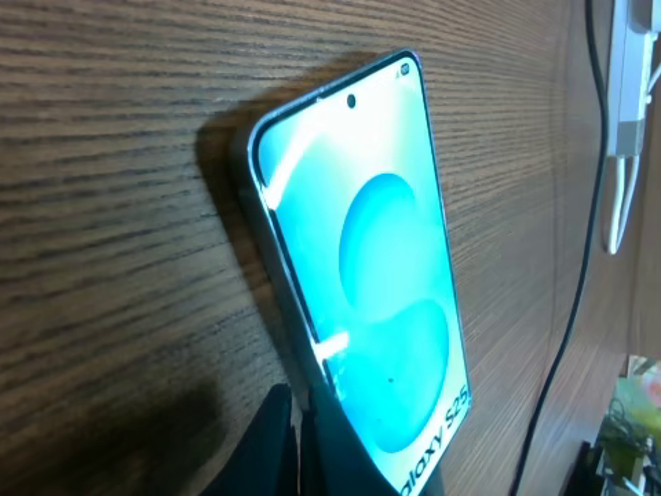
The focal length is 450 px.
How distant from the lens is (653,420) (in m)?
2.38

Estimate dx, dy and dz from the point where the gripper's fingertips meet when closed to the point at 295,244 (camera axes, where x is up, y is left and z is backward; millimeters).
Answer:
(35, 1, -3)

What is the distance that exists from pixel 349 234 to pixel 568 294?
31.6 cm

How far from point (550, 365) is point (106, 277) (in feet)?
1.15

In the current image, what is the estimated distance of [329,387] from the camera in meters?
0.11

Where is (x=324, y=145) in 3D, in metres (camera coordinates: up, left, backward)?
(0.023, 0.002, -0.102)

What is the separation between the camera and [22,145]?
6.4 centimetres

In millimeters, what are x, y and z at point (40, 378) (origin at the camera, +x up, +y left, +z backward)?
(-21, 46, -68)

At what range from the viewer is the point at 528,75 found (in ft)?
0.78

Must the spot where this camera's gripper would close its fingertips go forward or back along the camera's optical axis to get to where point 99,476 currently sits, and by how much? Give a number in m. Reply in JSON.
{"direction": "back", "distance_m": 0.018}

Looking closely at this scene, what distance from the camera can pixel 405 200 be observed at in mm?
131

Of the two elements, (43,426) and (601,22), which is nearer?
(43,426)

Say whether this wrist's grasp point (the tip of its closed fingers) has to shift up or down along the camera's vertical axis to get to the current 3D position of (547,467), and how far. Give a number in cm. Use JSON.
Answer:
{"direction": "down", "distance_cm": 15.1}

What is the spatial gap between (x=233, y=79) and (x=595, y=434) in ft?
2.28

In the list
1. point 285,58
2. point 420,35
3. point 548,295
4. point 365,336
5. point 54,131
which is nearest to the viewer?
point 54,131

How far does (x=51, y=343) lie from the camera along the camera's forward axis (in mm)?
69

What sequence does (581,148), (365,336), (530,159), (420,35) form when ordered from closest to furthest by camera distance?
(365,336) < (420,35) < (530,159) < (581,148)

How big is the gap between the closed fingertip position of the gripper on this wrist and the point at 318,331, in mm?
19

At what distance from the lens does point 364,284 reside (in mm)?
120

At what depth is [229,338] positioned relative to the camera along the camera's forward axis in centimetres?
9.8

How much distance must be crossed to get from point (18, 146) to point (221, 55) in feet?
0.14

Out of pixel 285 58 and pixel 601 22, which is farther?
pixel 601 22

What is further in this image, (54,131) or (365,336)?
(365,336)

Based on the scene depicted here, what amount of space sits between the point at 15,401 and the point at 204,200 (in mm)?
47

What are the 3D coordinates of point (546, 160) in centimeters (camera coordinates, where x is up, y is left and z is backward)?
(5.3, -13.0, -27.8)

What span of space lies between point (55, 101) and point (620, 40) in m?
0.46

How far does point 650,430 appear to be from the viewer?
2363 mm
